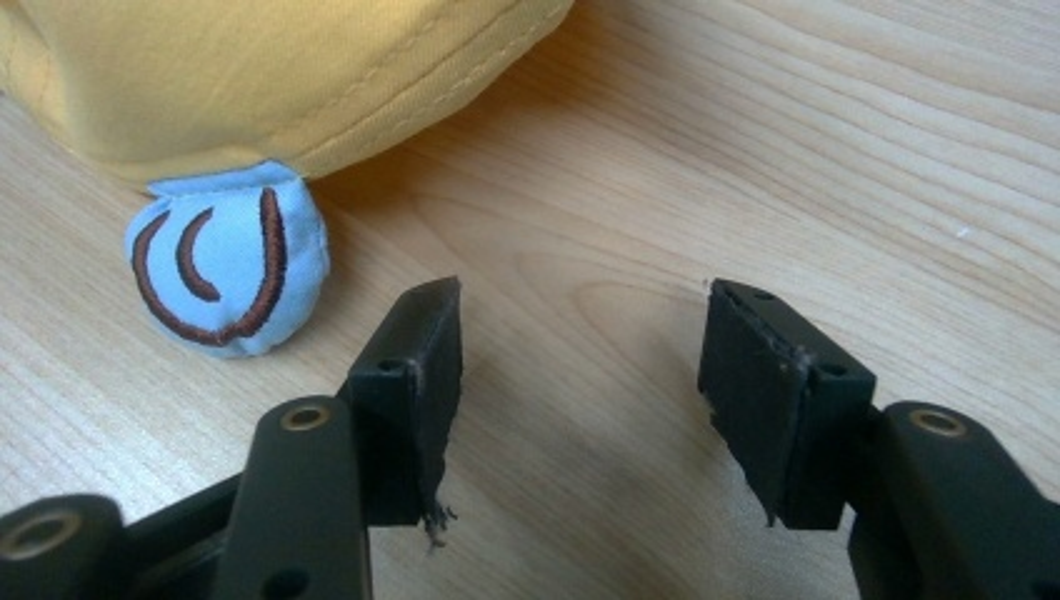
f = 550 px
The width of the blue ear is 0.04m.
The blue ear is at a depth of 0.10m.
